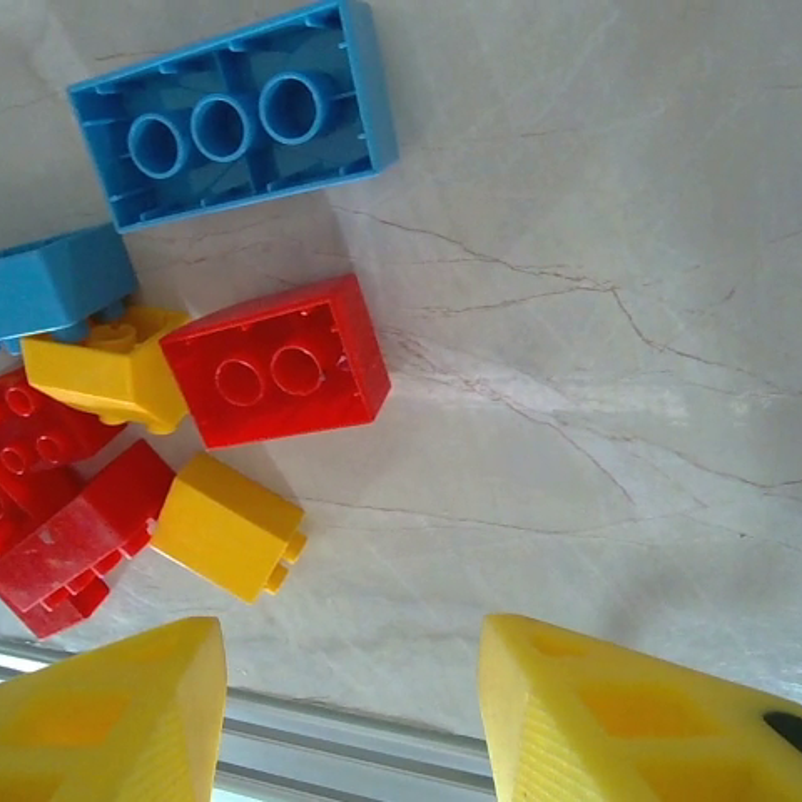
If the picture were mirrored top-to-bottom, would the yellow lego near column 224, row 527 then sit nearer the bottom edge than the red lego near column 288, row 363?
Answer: No.
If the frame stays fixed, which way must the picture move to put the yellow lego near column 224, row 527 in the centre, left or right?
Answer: Right.
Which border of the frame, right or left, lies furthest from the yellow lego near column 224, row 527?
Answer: Right.
